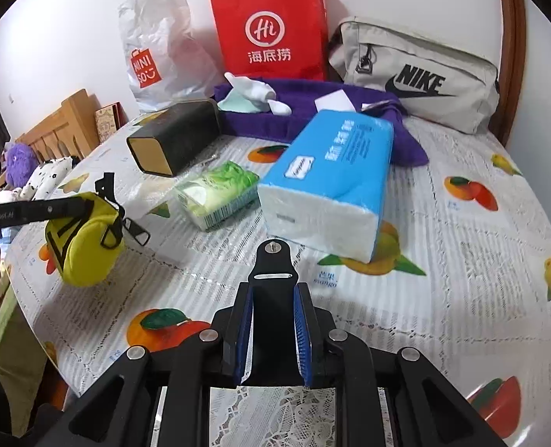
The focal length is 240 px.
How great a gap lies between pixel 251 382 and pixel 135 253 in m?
0.172

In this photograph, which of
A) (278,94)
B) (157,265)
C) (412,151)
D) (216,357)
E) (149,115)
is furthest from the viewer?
(149,115)

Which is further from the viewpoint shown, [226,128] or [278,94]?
[278,94]

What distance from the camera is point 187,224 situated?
224 millimetres

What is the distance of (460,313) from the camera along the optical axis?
131mm

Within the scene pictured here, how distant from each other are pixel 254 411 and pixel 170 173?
0.913 feet

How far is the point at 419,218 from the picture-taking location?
0.200 metres

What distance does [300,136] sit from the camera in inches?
8.20

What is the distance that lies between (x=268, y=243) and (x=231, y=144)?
0.729 feet

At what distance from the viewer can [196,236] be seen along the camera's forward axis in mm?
211

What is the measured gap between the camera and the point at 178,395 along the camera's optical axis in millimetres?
48

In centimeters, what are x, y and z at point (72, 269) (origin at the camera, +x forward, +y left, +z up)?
(12.5, 14.7, -3.2)

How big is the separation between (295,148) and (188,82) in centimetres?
42.6

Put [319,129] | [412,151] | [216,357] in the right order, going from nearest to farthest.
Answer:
[216,357]
[319,129]
[412,151]

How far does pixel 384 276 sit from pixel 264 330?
10.5 centimetres

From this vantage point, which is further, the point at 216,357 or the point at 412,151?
the point at 412,151

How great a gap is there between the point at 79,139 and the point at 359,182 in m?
1.157

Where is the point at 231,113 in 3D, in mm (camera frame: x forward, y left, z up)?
(320, 65, 161)

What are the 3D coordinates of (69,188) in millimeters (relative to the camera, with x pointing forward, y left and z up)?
(325, 389, 70)

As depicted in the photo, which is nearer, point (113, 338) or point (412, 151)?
point (113, 338)

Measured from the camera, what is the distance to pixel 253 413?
0.108 m

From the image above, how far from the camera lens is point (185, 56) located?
0.407 m

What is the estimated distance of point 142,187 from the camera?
0.284 metres
